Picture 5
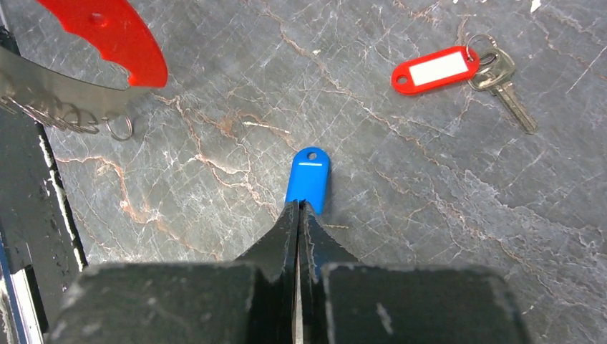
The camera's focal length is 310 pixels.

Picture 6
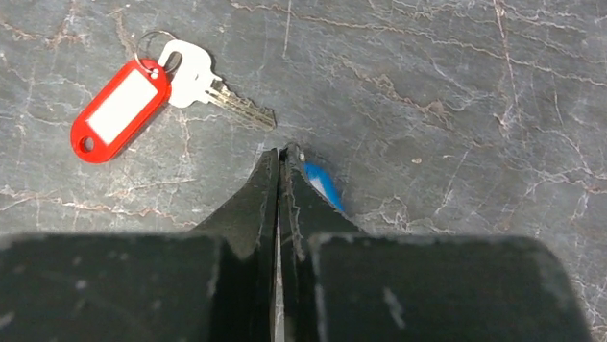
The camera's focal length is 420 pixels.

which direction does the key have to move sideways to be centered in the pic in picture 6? right
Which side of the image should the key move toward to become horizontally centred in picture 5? left
